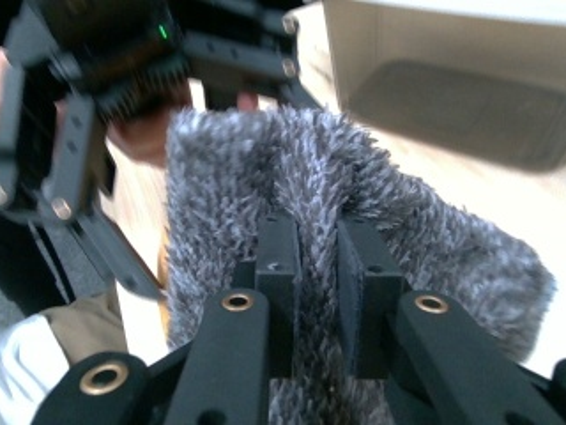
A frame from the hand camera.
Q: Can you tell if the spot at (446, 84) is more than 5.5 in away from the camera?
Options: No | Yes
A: Yes
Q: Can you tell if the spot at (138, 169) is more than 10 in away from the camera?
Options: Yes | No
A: Yes
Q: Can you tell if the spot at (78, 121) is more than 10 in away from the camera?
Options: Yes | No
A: No
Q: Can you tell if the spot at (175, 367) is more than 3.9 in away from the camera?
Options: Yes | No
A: No
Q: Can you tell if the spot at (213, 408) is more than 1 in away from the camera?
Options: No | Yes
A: Yes
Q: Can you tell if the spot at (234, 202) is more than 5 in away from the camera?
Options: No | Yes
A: No
